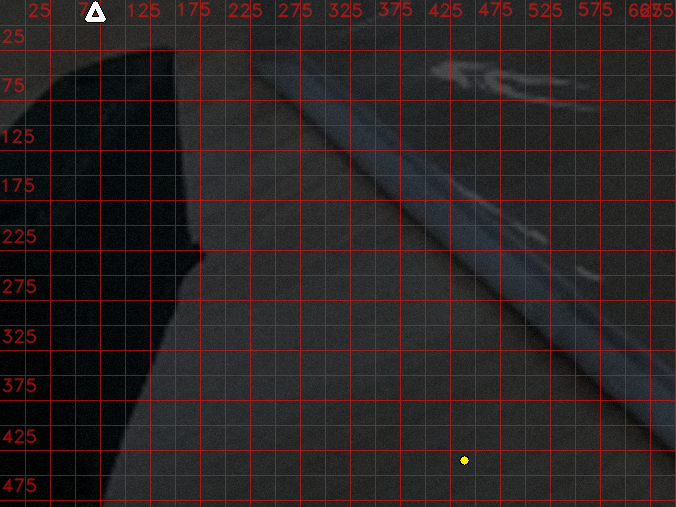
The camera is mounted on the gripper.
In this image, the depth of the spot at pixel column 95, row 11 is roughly 228mm.
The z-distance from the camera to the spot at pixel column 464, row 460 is 174mm.
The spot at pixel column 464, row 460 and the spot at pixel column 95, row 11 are 134mm apart.
